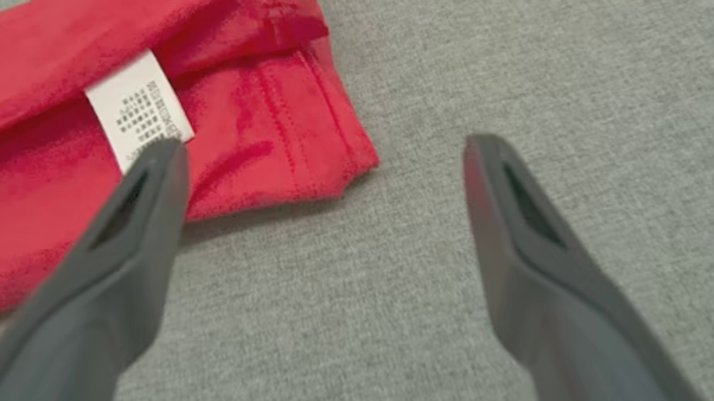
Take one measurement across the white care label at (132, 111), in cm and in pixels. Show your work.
Real span ≈ 2.5 cm
Endpoints: (102, 126), (173, 93)
Apparent span = sqrt((173 - 102)^2 + (126 - 93)^2) = 78 px
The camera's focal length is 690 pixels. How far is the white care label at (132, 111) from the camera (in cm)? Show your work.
Distance from the camera = focal length * real span / apparent span = 690 * 2.5 / 78 = 22.1 cm
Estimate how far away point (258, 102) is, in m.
0.219
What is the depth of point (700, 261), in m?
0.170
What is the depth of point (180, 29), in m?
0.219
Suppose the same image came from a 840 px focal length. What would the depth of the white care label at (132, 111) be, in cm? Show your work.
Distance from the camera = focal length * real span / apparent span = 840 * 2.5 / 78 = 26.9 cm
